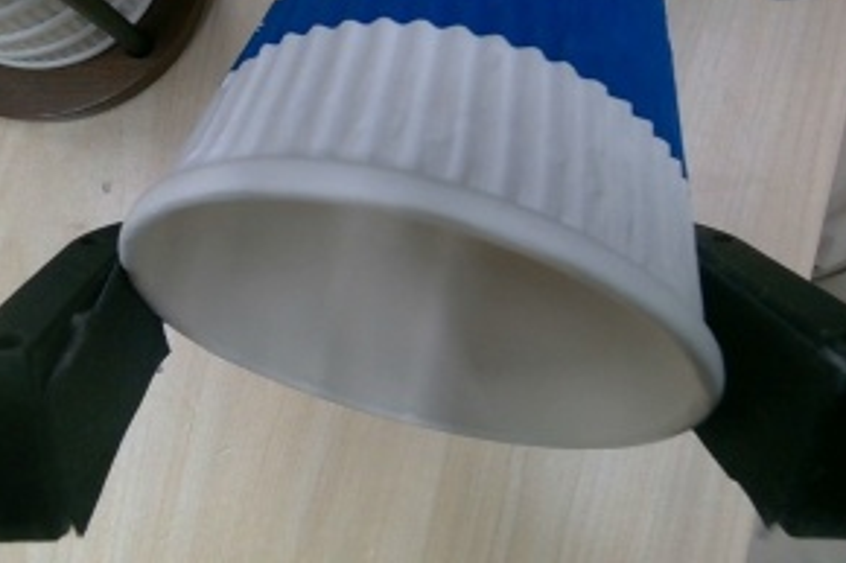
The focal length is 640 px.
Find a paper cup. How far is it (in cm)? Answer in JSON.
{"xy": [351, 170], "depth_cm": 4.9}
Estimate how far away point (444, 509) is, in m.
0.206
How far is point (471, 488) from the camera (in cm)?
20.6
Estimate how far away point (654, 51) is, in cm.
6.9
